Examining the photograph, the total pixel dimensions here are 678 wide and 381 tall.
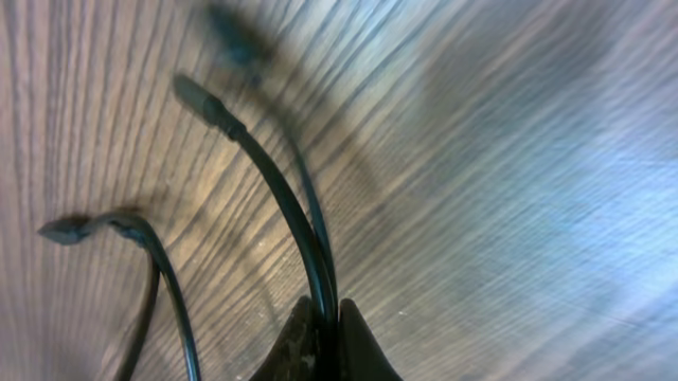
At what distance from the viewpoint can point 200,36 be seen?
0.14 metres

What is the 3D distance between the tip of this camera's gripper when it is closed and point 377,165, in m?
0.06

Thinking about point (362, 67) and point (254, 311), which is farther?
point (254, 311)

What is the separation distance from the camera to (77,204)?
0.653 feet

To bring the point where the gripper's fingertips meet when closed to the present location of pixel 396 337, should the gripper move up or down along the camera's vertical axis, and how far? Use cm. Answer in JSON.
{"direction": "down", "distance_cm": 3.9}

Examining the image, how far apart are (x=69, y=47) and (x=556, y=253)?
0.752 ft

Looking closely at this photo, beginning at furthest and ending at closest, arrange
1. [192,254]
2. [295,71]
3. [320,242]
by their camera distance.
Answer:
[192,254] → [320,242] → [295,71]

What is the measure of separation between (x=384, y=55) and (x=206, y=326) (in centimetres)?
18.7

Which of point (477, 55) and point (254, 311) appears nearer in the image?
point (477, 55)

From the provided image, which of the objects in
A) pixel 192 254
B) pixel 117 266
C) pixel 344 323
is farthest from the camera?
pixel 117 266

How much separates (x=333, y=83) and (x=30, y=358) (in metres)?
0.36

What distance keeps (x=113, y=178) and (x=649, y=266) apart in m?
0.24

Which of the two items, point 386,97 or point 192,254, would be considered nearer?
point 386,97

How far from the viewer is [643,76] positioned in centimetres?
10.3

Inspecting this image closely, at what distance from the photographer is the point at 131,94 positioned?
0.16m

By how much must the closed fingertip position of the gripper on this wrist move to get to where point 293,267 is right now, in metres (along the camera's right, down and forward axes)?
(-0.021, 0.004, 0.077)

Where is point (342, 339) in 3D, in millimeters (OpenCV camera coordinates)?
(1, 31, 70)

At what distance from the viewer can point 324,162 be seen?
144 millimetres

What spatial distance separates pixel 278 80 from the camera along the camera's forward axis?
13.6 cm

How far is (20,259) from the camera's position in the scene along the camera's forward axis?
23.9cm

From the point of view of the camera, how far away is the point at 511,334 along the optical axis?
0.501ft

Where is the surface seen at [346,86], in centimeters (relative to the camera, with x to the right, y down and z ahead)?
(0.4, -3.9, 12.9)

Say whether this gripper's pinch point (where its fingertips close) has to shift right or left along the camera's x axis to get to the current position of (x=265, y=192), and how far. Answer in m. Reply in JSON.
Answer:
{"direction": "left", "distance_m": 0.032}

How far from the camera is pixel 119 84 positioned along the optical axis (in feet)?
0.51

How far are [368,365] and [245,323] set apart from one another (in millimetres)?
159

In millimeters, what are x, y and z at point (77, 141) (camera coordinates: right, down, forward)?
(-135, -25, 178)
